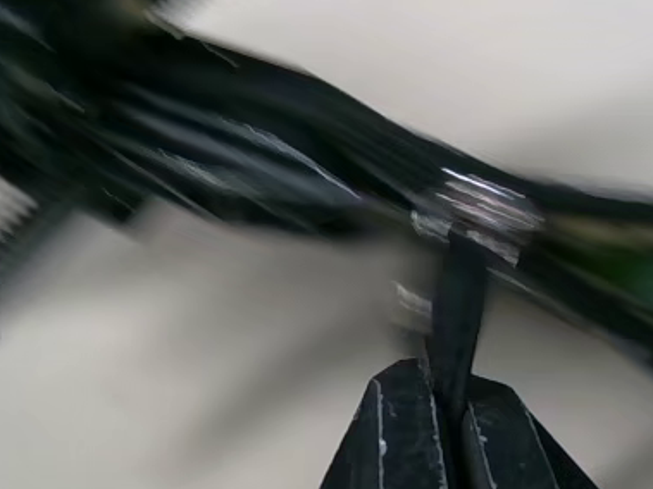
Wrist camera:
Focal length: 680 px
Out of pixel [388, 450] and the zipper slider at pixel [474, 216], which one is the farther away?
the zipper slider at pixel [474, 216]
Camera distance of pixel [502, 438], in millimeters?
about 72 mm
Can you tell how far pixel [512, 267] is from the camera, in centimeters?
about 9.6 cm
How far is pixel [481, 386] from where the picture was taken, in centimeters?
about 8.4 cm
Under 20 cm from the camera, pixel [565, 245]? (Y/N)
Y
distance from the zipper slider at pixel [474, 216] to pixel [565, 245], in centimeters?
about 1.4 cm
